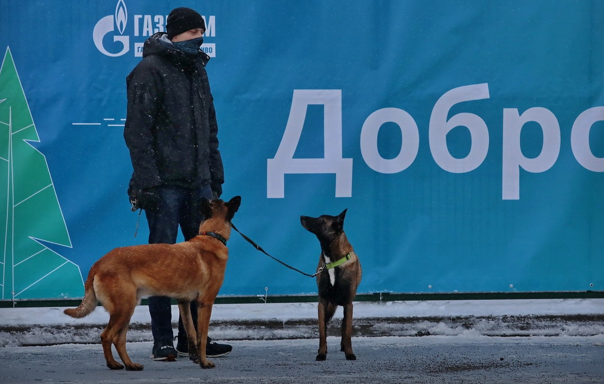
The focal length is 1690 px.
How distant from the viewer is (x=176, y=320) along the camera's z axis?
43.3ft

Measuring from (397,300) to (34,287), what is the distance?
9.19ft

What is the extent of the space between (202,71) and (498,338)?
10.9 ft

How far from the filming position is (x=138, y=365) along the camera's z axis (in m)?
10.7

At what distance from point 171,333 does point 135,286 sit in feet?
3.97

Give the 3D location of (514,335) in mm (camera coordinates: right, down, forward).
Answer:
(1686, 1135, 13377)

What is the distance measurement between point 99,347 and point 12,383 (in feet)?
7.95

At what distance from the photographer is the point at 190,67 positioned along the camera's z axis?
11.5 meters

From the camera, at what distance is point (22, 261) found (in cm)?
1266

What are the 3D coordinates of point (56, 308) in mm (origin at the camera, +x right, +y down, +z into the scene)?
(-1859, 883, 12782)

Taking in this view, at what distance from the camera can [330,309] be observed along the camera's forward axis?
38.3ft

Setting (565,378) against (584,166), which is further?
(584,166)

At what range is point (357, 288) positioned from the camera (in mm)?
12864

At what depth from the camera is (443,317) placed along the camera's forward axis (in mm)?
13316

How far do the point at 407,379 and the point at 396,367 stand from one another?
0.70 meters

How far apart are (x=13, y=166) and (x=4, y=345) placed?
1.35 m

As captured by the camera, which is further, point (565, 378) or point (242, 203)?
point (242, 203)

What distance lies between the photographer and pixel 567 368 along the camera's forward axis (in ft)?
35.8

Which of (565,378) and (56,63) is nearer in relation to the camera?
(565,378)

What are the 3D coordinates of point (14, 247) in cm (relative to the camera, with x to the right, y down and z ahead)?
(-215, 42, 1263)

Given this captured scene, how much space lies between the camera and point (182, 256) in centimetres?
1056
